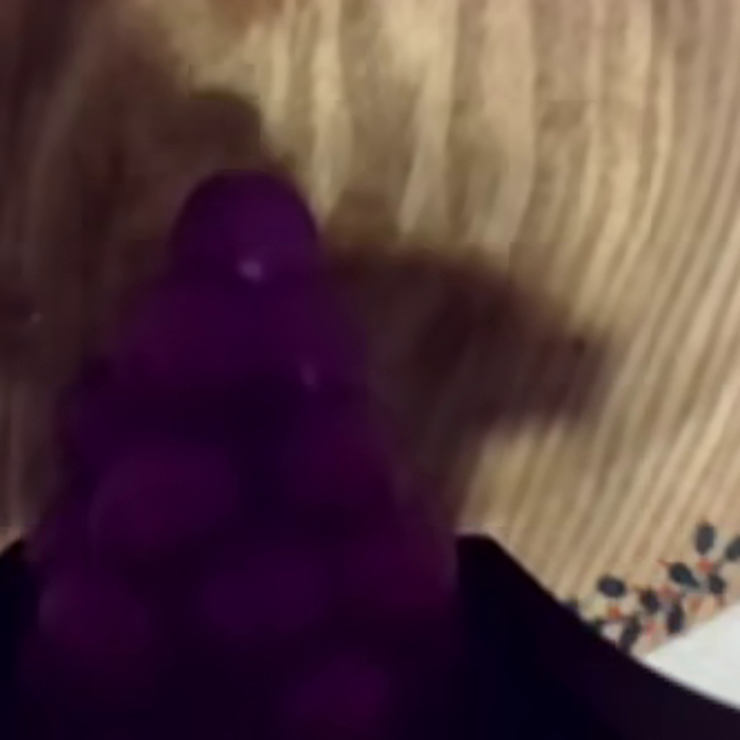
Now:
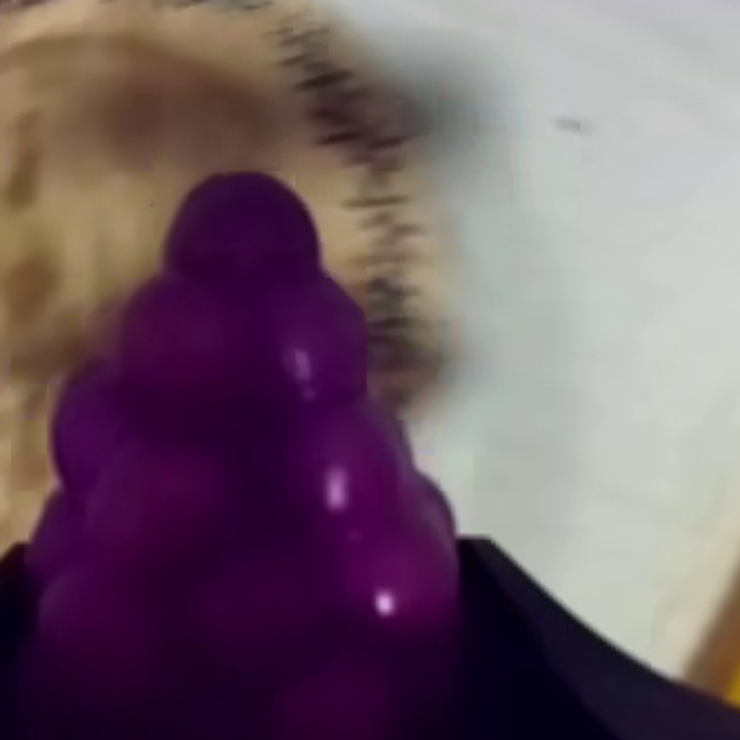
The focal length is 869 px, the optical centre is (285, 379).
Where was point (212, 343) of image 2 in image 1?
moved
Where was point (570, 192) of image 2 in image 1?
out of view
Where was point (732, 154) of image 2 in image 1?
out of view
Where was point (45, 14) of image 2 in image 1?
out of view
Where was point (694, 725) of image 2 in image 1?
on the gripper
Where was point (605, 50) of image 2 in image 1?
out of view
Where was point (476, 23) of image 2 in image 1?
out of view
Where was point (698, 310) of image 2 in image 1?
out of view
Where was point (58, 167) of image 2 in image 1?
out of view
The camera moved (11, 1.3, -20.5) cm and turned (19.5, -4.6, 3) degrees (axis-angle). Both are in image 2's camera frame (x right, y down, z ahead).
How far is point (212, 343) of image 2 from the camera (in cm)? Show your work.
Same point in image 1: it moved, so can't triangulate
Depth ≈ 10.8 cm
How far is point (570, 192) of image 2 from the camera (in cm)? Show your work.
Same point in image 1: out of view, so can't triangulate
Depth ≈ 33.2 cm
